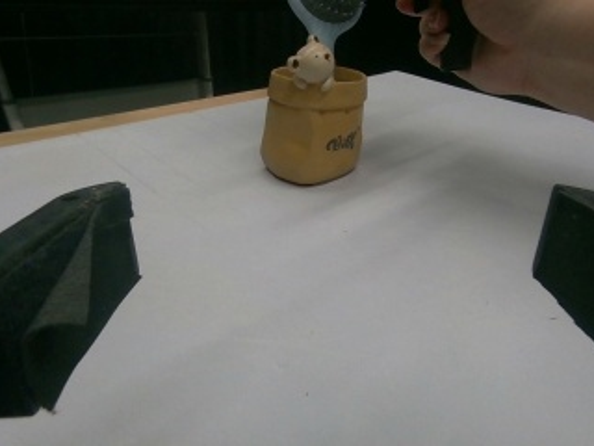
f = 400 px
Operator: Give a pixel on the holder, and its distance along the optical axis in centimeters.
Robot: [312, 127], 30 cm
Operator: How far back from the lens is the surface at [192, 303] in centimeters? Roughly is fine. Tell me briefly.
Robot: Maybe 21 cm.
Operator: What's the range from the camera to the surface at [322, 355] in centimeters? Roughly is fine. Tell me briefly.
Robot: Around 18 cm.
